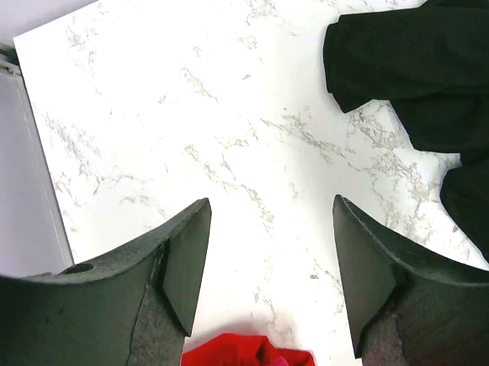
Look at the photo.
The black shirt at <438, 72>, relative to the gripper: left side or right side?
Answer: right
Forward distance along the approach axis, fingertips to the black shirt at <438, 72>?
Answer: roughly 21.6cm
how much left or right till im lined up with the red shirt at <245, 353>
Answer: left: 2.9cm
